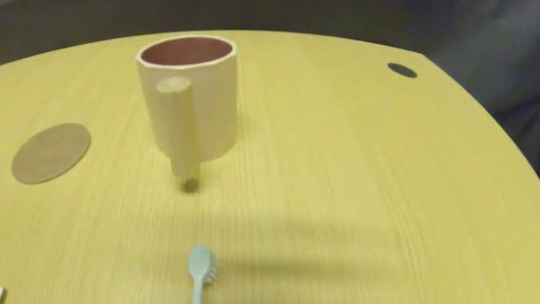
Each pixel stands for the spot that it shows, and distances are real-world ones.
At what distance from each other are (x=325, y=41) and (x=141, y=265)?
525 millimetres

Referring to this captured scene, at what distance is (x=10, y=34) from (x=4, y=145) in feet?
1.349

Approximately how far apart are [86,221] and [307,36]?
1.699 ft

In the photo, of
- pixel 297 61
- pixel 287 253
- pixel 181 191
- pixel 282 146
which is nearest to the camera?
pixel 287 253

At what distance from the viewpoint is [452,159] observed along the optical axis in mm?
311

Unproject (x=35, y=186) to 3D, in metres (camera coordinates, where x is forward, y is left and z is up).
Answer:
(0.218, 0.207, -0.021)

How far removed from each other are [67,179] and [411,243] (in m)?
0.294

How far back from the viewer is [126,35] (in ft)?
1.716

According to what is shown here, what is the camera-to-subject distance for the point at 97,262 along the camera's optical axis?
169mm

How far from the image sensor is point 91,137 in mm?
273

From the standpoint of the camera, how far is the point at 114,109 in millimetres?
315

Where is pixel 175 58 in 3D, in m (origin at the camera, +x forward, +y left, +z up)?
(0.256, 0.076, 0.099)

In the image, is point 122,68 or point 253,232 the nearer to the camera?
point 253,232

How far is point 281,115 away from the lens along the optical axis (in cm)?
32.3

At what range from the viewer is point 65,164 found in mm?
241

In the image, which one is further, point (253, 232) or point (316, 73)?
point (316, 73)

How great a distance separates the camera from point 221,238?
0.198 metres

